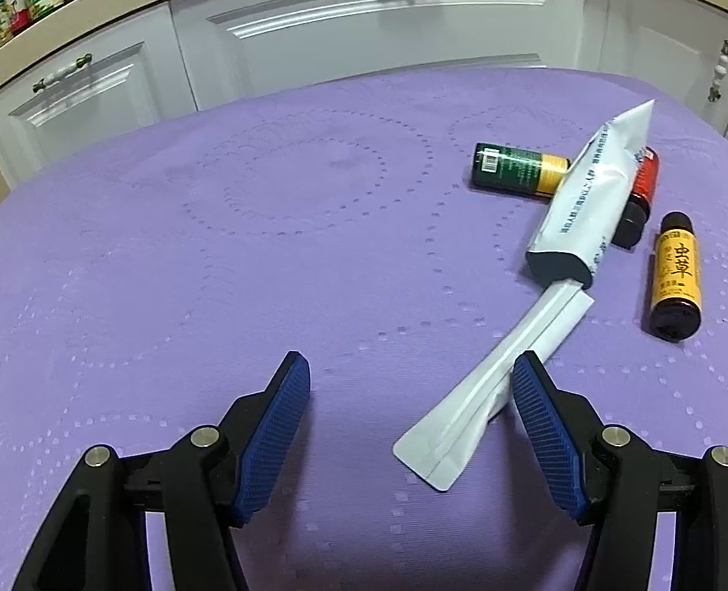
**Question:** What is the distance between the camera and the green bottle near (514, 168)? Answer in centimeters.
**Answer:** 19

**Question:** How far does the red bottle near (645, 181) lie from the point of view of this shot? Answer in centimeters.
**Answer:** 16

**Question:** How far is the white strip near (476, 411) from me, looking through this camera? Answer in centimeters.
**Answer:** 12

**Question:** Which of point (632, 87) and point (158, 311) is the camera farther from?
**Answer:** point (632, 87)

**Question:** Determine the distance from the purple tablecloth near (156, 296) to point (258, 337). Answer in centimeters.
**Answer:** 7

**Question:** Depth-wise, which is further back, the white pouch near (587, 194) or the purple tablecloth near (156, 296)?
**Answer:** purple tablecloth

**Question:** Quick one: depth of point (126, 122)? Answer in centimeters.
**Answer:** 52

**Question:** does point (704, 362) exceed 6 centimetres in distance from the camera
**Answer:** Yes

